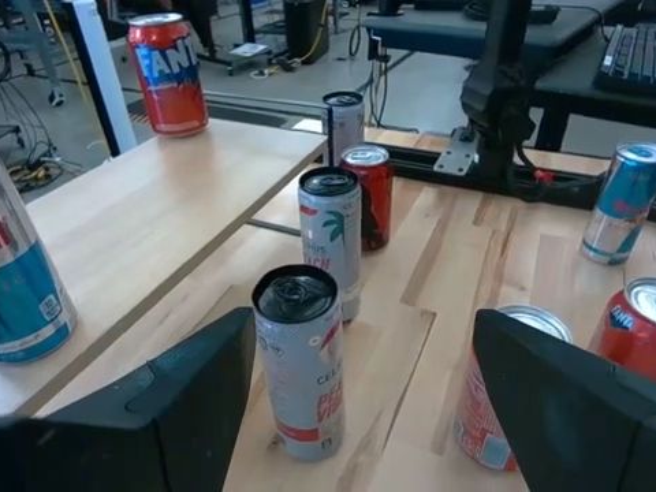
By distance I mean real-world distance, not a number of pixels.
Between pixel column 30, row 331 and pixel column 574, row 64, the distance is 109.9 centimetres.
Ranking pixel column 30, row 331 and pixel column 278, row 443 by depth, the farther comes out as pixel column 278, row 443.
Between pixel column 574, row 64 and pixel column 499, row 371, the object deeper in the scene is pixel column 574, row 64.
The camera sees pixel column 632, row 32 at a depth of 105.6 centimetres.
Relative to the camera, pixel column 403, row 308 sits at a depth of 48.2 centimetres.
The camera's distance to pixel column 458, row 365 comes out to 41.7 centimetres.
